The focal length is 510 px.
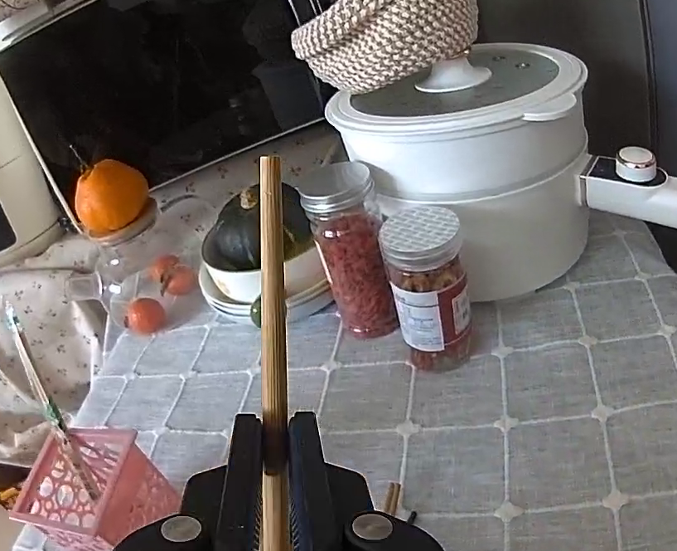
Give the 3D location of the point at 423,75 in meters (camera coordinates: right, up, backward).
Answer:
(0.078, 0.176, -0.424)

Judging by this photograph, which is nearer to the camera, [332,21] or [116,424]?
[332,21]

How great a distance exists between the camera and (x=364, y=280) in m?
0.414

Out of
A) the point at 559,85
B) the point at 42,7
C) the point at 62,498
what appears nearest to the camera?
the point at 62,498

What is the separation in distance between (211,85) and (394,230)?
0.323 meters

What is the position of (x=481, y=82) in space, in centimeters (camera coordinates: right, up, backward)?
(12.1, 15.9, -39.1)

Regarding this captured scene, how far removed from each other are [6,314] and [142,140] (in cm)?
30.1

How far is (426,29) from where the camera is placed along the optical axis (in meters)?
0.353

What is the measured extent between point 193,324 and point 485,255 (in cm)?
31.4

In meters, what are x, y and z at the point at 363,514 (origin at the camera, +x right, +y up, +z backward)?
(0.005, -0.039, -0.079)

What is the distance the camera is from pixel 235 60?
54.2cm

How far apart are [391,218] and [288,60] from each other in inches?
11.82

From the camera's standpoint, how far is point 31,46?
1.461 feet

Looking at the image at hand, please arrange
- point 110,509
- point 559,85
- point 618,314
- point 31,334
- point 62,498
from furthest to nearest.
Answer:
1. point 31,334
2. point 618,314
3. point 559,85
4. point 62,498
5. point 110,509

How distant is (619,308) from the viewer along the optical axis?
0.387 meters

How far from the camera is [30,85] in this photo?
46.5 cm

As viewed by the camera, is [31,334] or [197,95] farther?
[31,334]

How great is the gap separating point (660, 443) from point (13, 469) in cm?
86.1

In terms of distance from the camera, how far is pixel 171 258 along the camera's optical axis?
60.0cm

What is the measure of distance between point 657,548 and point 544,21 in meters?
0.559

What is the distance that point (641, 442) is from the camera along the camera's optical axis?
288 millimetres

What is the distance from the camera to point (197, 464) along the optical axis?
14.88 inches

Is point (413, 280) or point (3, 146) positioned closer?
point (413, 280)
